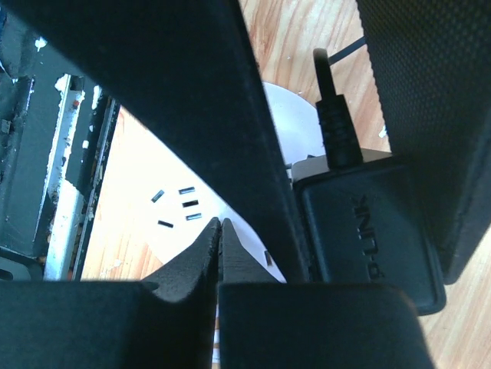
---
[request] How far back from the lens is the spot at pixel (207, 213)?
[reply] 15.7 cm
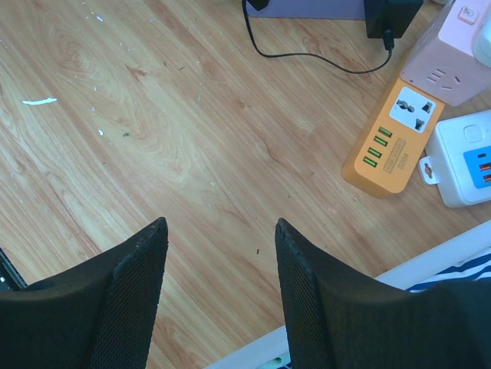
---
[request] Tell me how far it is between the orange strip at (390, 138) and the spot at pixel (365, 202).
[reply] 6.2 cm
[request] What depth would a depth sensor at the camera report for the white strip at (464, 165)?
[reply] 29.5 cm
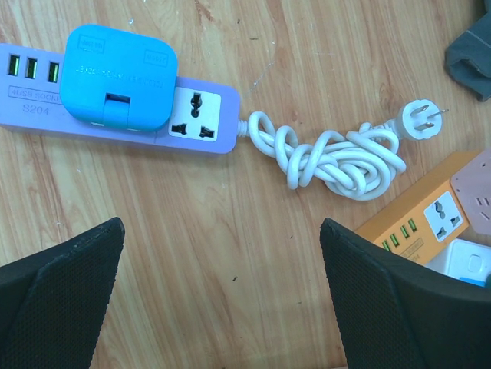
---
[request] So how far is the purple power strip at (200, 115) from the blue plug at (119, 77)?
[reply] 5.7 cm
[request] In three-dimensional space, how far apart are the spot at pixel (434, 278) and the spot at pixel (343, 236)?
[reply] 3.8 cm
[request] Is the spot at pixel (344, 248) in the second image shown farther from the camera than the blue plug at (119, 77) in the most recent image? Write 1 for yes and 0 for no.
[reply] 1
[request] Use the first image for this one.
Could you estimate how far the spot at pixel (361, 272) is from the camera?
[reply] 6.9 cm
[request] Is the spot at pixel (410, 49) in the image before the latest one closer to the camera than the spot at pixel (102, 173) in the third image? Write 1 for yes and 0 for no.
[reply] 0
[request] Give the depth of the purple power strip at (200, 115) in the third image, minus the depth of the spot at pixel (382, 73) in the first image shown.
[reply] 15.8 cm
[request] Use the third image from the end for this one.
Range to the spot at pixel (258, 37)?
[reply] 16.7 cm
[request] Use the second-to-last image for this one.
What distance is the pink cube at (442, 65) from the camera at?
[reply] 26.6 cm
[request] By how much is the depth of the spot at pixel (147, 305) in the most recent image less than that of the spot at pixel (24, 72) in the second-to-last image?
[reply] 8.0 cm
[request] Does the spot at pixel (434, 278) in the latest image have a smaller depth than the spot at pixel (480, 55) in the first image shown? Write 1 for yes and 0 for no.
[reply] 0
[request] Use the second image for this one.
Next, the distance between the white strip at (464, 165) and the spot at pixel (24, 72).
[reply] 42.9 cm
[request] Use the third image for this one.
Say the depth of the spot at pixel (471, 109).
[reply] 34.4 cm
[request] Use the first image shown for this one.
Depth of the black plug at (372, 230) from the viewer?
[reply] 6.8 cm
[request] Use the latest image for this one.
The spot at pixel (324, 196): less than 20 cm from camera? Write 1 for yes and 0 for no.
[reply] 0
